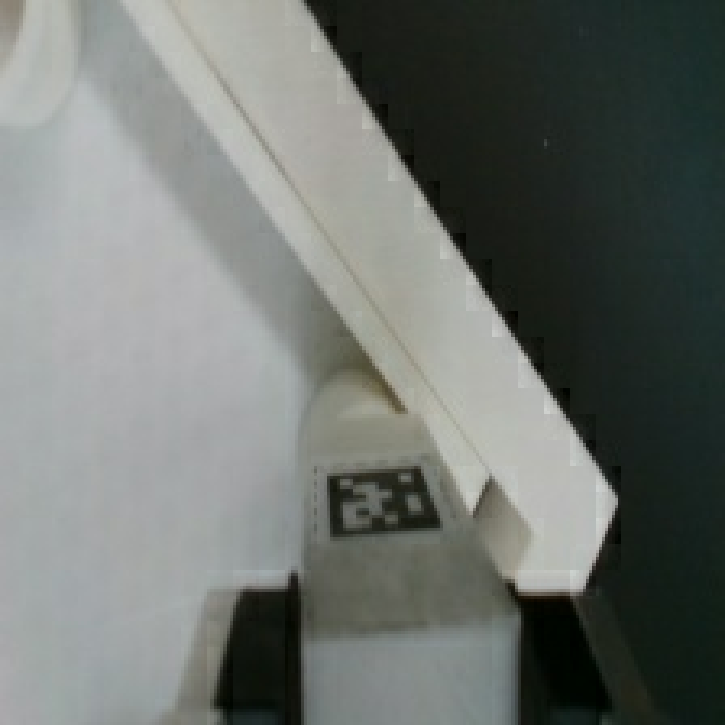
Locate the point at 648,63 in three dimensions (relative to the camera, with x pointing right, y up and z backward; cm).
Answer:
(9.4, 5.5, -17.1)

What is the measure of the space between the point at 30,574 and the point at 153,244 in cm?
6.5

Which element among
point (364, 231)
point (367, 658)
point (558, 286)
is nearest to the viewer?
point (367, 658)

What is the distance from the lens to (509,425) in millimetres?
141

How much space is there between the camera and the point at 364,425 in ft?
0.446

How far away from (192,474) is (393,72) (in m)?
0.091

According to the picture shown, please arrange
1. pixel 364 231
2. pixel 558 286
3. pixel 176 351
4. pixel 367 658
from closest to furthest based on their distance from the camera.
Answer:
1. pixel 367 658
2. pixel 364 231
3. pixel 176 351
4. pixel 558 286

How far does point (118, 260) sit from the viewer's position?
14.5 centimetres

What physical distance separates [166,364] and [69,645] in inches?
2.20

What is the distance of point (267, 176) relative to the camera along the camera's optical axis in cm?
12.4

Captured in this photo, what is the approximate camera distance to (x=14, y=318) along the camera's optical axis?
14.2 cm

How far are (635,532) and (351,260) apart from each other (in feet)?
0.414

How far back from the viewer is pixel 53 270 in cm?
14.2

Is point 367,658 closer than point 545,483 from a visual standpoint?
Yes

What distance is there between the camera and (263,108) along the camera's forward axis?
12.2cm

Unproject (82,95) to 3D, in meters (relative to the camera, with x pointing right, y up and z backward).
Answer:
(-0.077, 0.040, -0.139)

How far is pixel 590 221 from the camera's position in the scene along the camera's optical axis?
172mm

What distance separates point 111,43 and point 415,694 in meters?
0.128

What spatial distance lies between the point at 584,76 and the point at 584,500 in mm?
78

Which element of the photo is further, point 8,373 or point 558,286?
point 558,286

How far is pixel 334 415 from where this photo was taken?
14.3 centimetres

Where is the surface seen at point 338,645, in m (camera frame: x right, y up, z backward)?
(-0.004, -0.021, -0.065)

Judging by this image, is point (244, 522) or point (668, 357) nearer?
point (244, 522)
